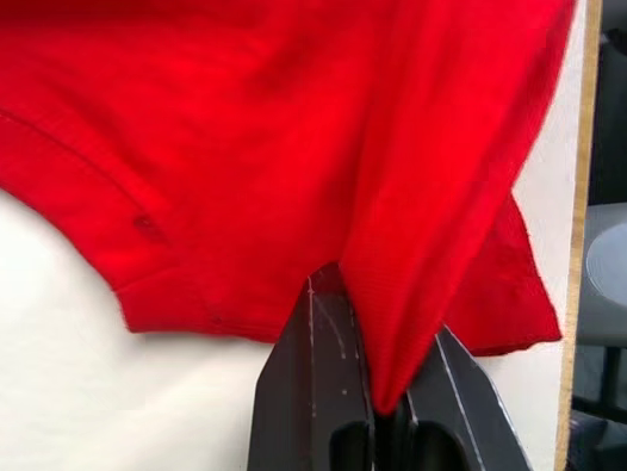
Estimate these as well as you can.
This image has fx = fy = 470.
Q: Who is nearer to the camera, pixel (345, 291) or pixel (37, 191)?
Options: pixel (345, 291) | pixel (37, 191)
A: pixel (345, 291)
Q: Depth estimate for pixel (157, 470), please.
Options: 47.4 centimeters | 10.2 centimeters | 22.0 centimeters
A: 10.2 centimeters
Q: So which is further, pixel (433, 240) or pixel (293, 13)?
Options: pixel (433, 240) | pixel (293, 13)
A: pixel (293, 13)
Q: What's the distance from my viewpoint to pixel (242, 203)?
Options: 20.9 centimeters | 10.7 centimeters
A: 10.7 centimeters
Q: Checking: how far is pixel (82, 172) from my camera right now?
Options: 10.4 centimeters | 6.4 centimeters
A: 10.4 centimeters
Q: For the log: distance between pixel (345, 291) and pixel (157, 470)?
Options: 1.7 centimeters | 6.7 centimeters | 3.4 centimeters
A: 6.7 centimeters
